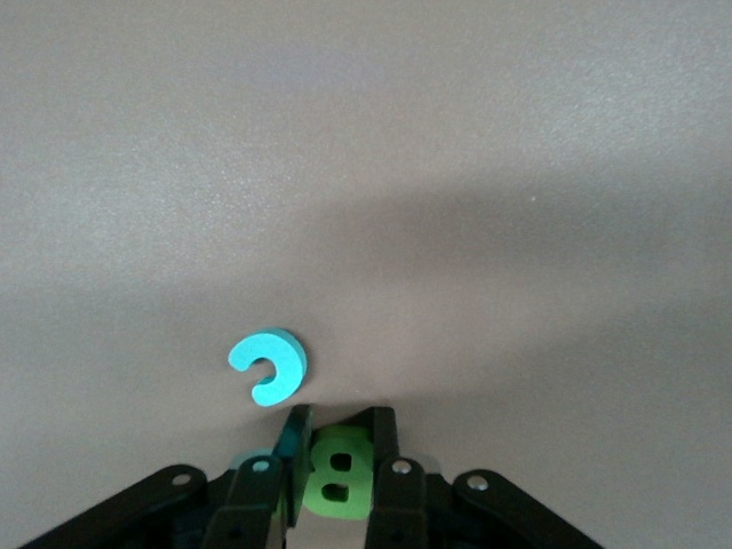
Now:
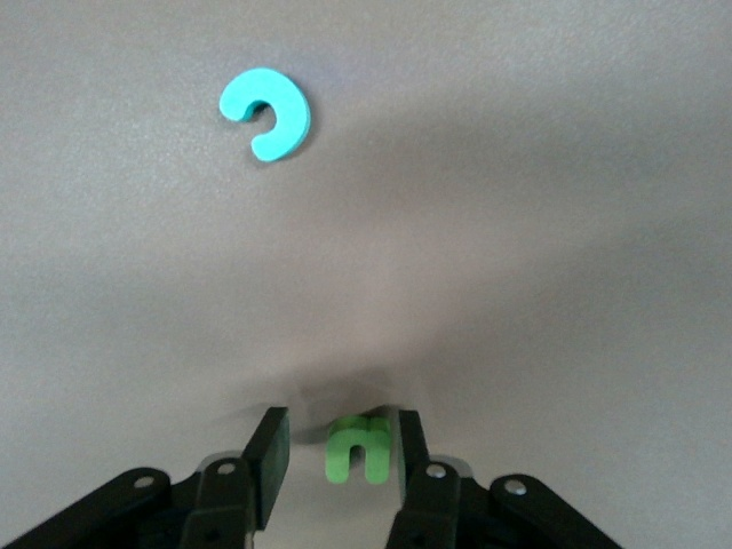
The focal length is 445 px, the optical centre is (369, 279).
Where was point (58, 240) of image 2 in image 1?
[69, 440]
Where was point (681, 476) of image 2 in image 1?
out of view
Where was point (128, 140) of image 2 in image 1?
[145, 365]
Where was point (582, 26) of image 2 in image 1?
[547, 316]
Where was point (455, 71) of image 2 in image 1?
[436, 340]
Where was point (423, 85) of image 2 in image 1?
[407, 348]
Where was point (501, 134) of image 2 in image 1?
[472, 394]
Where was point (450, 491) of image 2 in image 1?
on the gripper
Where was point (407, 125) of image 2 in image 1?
[390, 379]
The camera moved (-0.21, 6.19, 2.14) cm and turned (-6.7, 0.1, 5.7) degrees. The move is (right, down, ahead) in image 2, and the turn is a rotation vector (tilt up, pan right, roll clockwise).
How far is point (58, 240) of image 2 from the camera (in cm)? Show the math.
Same point in image 1: (69, 440)
Lens distortion: small
Corrected for the turn = (69, 440) rotated by (6.7, -0.1, -5.7) degrees = (94, 411)
Disparity in y = 411 − 240 = 171 px
Pixels from centre = 411 − 279 = 132 px
Depth = (focal length × move down − pixels from centre × move ahead) / disparity = (445 × 6.19 − 132 × 2.14) / 171 = (2754.55 − 282.48) / 171 = 2472.07 / 171 = 14.5 cm
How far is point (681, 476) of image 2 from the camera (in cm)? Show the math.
Same point in image 1: out of view, so can't triangulate
Depth ≈ 16.9 cm
